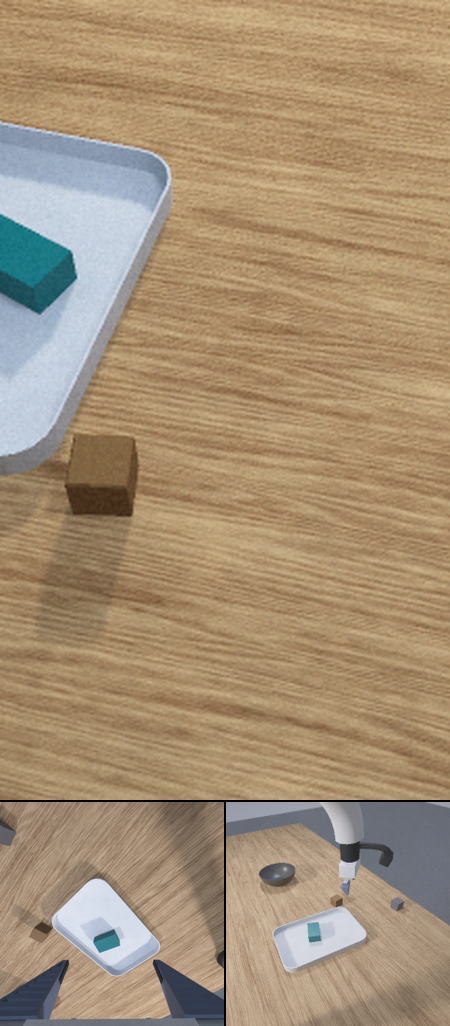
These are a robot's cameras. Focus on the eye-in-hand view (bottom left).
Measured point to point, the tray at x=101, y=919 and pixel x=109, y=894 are three inches apart.
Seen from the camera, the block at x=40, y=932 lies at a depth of thirteen inches.
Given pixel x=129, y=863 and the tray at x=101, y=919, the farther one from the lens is the tray at x=101, y=919.
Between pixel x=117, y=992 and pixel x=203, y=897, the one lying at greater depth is pixel x=117, y=992.
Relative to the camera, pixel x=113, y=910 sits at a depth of thirteen inches.
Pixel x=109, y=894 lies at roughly thirteen inches from the camera.
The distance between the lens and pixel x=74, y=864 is twelve inches.
